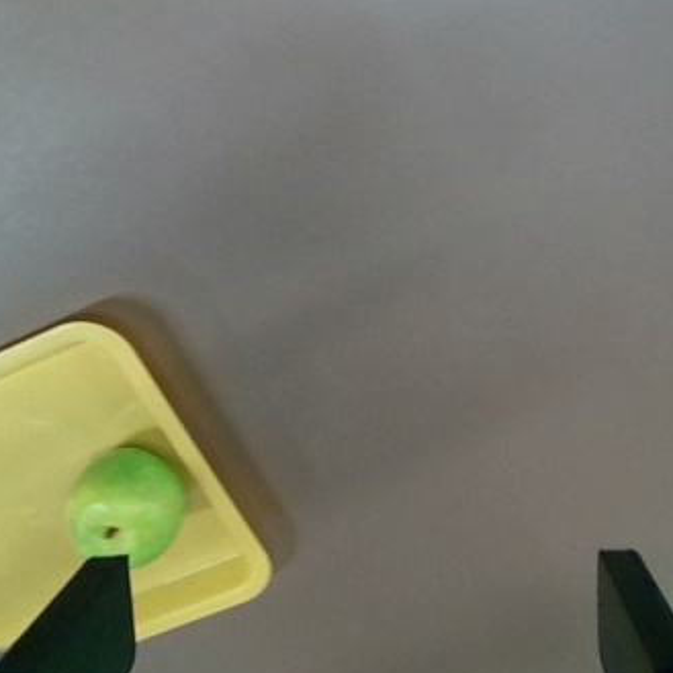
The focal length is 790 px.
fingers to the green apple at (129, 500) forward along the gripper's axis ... 37 centimetres.
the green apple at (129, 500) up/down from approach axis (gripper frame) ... Down 14 centimetres.
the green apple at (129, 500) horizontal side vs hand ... Left.
